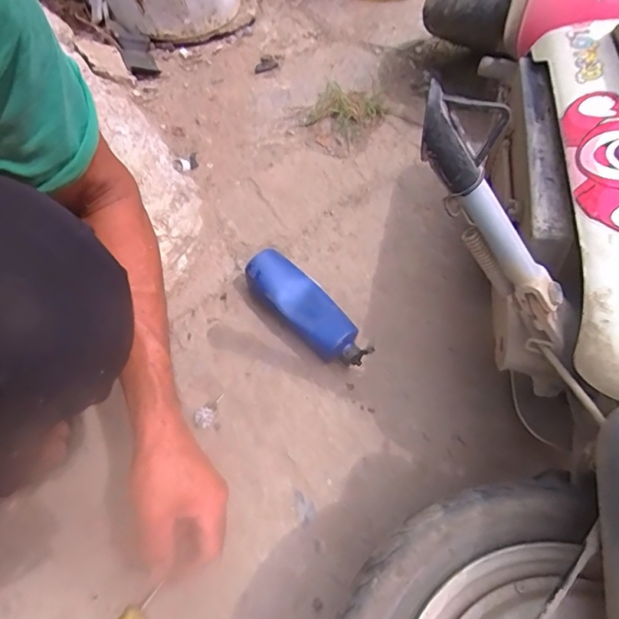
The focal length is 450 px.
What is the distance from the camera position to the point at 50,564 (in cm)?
48.4

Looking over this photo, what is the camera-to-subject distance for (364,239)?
0.74 meters

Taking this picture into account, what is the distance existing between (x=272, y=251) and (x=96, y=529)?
400 millimetres

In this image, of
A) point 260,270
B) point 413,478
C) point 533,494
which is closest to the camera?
point 533,494

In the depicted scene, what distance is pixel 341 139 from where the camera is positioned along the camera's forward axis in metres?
0.85

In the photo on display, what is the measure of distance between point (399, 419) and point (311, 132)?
1.835 ft

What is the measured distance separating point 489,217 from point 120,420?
18.69 inches

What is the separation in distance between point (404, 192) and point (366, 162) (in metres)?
0.09

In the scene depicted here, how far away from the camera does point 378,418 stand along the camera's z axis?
0.59m

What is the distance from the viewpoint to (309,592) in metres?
0.49

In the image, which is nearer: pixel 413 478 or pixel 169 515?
pixel 169 515

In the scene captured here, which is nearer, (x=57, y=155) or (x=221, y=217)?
(x=57, y=155)

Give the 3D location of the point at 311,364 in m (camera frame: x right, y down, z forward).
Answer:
(0.003, 0.075, 0.623)

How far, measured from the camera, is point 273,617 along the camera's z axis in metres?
0.48

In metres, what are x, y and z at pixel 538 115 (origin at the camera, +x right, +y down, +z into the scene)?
(0.263, -0.223, 0.521)

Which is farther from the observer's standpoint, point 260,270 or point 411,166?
point 411,166

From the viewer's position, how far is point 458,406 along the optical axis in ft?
1.97

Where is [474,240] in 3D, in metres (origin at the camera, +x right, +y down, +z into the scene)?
(0.126, -0.053, 0.347)

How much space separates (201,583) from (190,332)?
308 millimetres

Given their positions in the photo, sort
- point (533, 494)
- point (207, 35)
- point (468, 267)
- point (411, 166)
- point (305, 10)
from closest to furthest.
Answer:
1. point (533, 494)
2. point (468, 267)
3. point (411, 166)
4. point (207, 35)
5. point (305, 10)

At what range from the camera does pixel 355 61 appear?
0.98 meters

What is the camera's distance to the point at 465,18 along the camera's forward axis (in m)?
0.77
